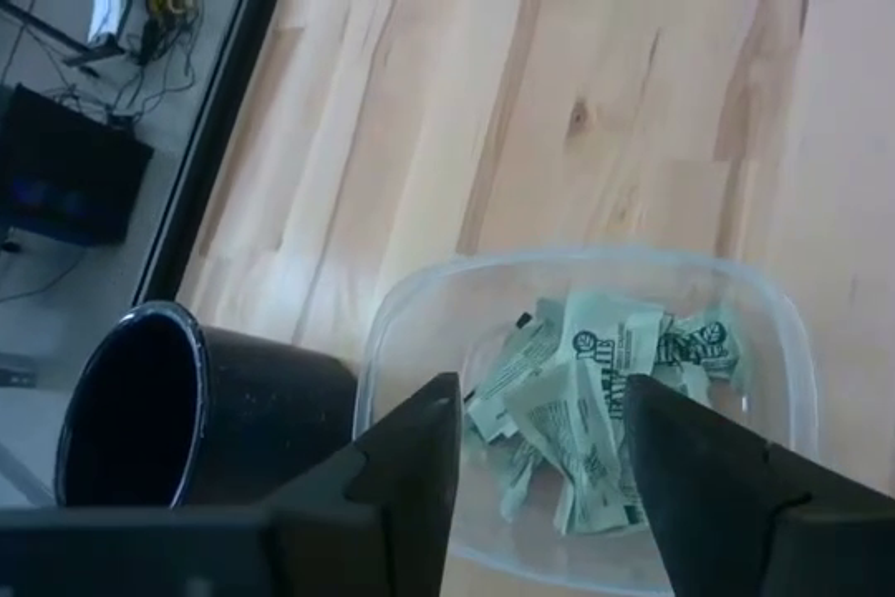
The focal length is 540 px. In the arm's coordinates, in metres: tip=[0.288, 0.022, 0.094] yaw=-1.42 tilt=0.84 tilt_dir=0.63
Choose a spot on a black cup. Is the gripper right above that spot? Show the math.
Black cup: pixel (212, 408)
Spot straight below the gripper: (647, 445)
Gap right in the picture ≈ -0.128 m
Gap up in the picture ≈ 0.010 m
Picture right, in the arm's axes = (cos(yaw), sin(yaw)) = (cos(-1.42), sin(-1.42)) = (0.150, -0.989)
Picture up, in the arm's axes = (-sin(yaw), cos(yaw)) = (0.989, 0.150)
Move = gap right · picture right + gap up · picture up = -0.128 · (0.150, -0.989) + 0.010 · (0.989, 0.150) = (-0.009, 0.128) m
Target = tip + move = (0.288, 0.022) + (-0.009, 0.128) = (0.279, 0.150) m
Distance to move = √((-0.009)² + 0.128²) = 0.128 m
Lined up (within 0.02 m)? 0.128 ≥ 0.02, so no
